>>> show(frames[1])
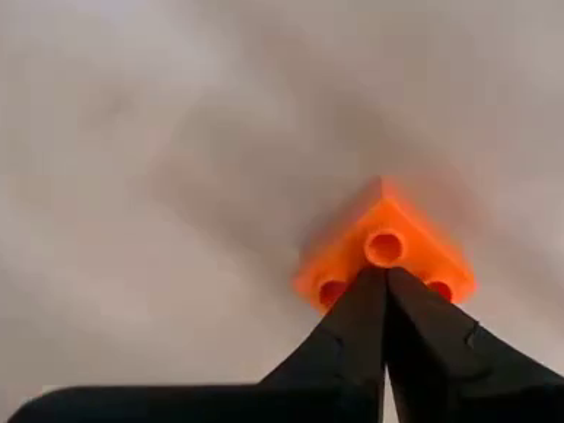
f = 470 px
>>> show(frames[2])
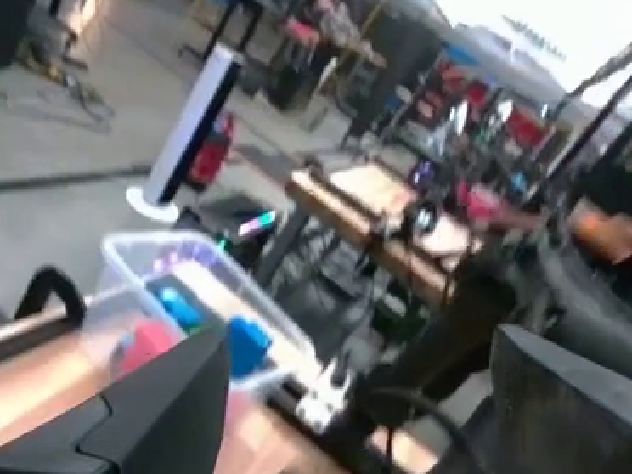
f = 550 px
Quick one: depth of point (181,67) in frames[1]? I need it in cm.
12.0
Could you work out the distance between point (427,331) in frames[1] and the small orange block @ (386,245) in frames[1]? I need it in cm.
4.4
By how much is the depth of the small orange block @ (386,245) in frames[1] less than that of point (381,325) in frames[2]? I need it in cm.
288.8
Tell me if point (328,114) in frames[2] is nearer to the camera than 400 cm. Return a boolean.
False
